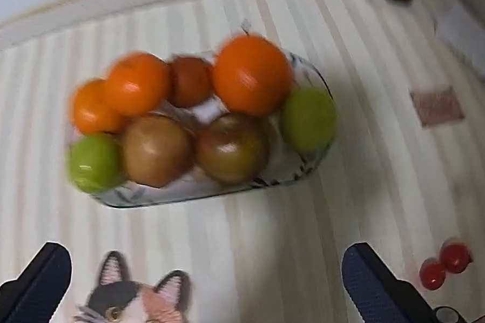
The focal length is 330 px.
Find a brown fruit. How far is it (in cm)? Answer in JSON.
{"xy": [155, 145], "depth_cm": 26.8}
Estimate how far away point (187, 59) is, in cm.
31.3
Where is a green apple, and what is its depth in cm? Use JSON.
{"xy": [95, 155], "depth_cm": 27.6}
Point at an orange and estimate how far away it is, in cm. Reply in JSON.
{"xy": [251, 74], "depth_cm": 28.0}
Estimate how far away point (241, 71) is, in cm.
28.2
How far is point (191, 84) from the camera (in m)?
0.308
